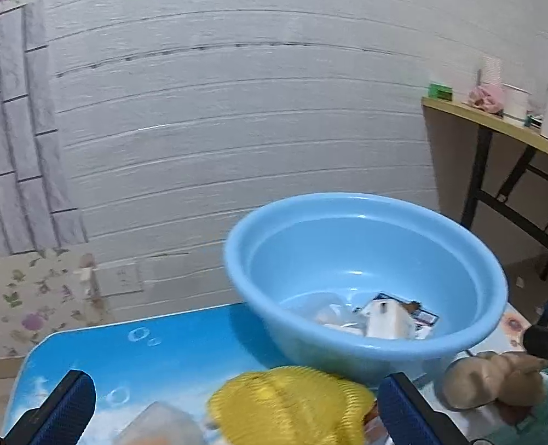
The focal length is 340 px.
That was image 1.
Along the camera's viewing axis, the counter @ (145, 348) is 29.6 centimetres out.
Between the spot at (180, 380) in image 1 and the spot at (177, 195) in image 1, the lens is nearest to the spot at (180, 380) in image 1.
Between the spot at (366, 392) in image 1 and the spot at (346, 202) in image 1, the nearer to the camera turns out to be the spot at (366, 392) in image 1.
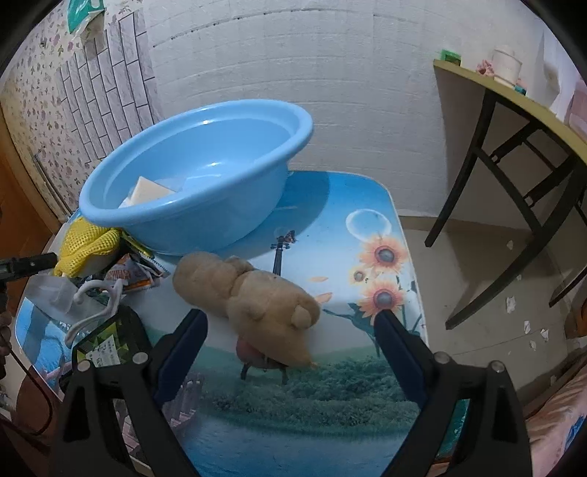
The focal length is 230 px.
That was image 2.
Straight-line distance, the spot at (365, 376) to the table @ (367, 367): 0.7 centimetres.
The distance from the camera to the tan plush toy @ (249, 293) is 12.7 centimetres.
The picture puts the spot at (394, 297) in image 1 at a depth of 36.4 centimetres.
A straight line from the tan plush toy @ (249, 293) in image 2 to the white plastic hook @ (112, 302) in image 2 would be 13.9 centimetres long.
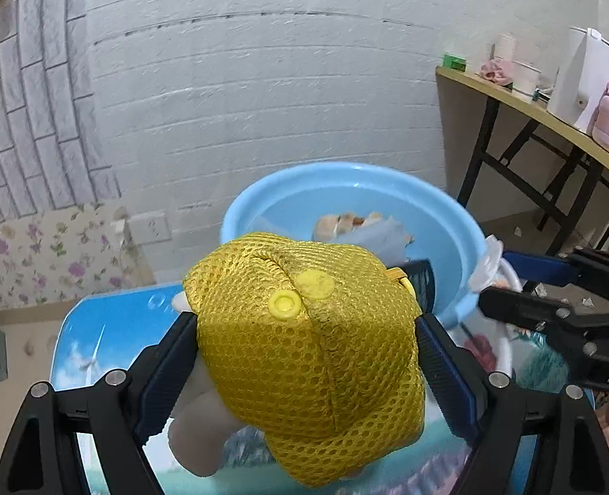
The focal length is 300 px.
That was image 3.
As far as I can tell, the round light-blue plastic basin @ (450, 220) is 30.5 centimetres from the camera.
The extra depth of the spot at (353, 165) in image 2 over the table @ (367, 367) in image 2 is 62.2 centimetres.
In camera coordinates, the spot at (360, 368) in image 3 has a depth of 9.2 centimetres.
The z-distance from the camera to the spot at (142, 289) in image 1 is 81.2 centimetres.
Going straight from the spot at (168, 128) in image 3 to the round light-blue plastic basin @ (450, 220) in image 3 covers 61.3 centimetres.
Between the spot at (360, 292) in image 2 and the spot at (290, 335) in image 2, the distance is 7.9 centimetres.
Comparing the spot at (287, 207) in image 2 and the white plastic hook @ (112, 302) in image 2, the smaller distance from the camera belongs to the white plastic hook @ (112, 302) in image 2.
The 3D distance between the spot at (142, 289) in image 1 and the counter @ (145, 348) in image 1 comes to 56.1 centimetres.
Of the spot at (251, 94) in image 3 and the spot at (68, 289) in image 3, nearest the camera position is the spot at (251, 94) in image 3.
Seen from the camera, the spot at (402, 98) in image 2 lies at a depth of 53.5 centimetres.
